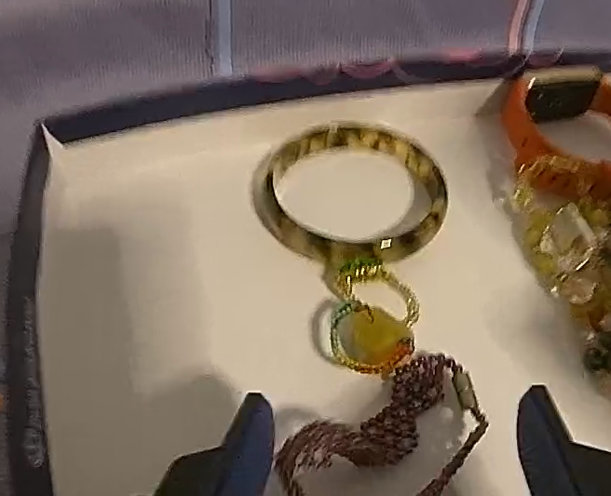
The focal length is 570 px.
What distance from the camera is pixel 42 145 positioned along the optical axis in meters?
0.177

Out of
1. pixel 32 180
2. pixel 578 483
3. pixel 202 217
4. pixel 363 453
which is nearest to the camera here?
pixel 578 483

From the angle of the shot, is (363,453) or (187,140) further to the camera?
(187,140)

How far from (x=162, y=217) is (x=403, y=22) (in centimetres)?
16.9

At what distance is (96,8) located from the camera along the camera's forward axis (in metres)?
0.238

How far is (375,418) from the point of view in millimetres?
143

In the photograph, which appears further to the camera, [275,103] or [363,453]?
[275,103]

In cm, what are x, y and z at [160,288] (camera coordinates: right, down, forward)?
(-4.5, 1.2, 17.1)

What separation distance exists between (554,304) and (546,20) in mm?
205

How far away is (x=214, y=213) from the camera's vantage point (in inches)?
7.44

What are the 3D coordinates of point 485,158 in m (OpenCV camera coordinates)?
(0.068, -0.034, 0.206)

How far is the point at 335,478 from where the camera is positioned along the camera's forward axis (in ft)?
0.442

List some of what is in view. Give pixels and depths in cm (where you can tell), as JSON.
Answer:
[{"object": "purple bracelet", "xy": [382, 458]}, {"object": "tray", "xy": [84, 216], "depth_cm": 18.8}]

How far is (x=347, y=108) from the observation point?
0.207m

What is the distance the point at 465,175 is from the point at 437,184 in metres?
0.019

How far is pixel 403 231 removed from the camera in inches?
7.24

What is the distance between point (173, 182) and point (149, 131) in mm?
20

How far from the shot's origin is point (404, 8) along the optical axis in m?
0.271
